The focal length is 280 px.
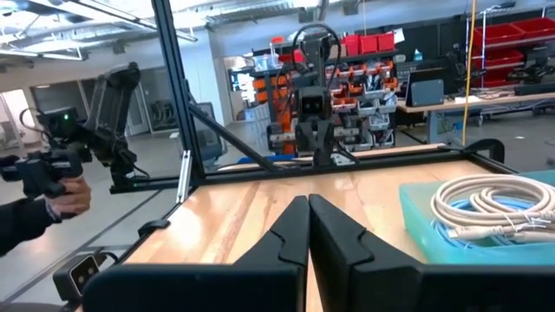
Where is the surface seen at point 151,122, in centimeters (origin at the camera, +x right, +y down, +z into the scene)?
(-221.6, -61.6, 486.6)

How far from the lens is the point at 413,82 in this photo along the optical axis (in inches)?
83.37

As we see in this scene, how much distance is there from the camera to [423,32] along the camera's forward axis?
4.495m

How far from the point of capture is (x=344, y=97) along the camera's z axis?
227.2 centimetres

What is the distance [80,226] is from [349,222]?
3.312 meters

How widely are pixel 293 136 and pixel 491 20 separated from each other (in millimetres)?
5146

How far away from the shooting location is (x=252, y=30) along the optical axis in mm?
4898

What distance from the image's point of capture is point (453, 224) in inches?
13.88

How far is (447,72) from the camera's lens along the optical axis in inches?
84.39

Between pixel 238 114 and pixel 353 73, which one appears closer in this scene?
pixel 353 73

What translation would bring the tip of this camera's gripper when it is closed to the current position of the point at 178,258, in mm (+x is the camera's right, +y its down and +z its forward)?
(-177, 149, 353)

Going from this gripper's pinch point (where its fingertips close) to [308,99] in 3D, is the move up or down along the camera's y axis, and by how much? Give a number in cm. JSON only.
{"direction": "up", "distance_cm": 13.1}

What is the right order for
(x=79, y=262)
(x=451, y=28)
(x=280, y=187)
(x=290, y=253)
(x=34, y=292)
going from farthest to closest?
1. (x=451, y=28)
2. (x=34, y=292)
3. (x=280, y=187)
4. (x=79, y=262)
5. (x=290, y=253)

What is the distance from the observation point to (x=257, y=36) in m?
4.916

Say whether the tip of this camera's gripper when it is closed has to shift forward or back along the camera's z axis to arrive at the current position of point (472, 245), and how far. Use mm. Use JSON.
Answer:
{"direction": "forward", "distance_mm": 214}

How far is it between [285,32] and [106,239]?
164.28 inches

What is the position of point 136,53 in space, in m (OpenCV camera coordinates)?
(-2.445, -1.806, 4.793)

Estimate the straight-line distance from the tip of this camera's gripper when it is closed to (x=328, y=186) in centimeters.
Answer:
58.3

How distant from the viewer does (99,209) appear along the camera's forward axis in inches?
120.78

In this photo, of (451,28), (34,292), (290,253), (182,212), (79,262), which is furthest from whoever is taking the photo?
(451,28)

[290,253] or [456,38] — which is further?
[456,38]

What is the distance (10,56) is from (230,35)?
3.595m

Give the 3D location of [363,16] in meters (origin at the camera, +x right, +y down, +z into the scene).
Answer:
(1.428, -2.375, 4.653)

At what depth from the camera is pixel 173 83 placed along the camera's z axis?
0.735 meters

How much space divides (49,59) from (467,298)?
629.0 cm

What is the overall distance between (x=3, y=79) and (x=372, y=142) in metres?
5.948

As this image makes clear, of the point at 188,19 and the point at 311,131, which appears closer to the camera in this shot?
the point at 311,131
